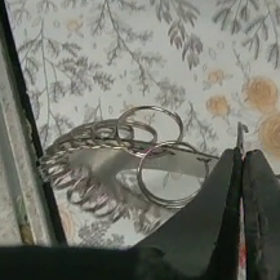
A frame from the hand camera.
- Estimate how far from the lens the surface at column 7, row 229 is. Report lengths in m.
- Roughly 0.398 metres from the viewpoint.
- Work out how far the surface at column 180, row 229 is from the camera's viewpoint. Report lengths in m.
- It's 0.089 metres away.
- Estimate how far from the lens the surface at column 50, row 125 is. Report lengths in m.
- It's 0.421 metres away.
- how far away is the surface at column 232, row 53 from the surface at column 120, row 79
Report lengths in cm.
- It's about 9.7 centimetres.
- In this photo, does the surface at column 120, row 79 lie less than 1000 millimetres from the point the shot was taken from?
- Yes.
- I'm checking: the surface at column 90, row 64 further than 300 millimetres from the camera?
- Yes.
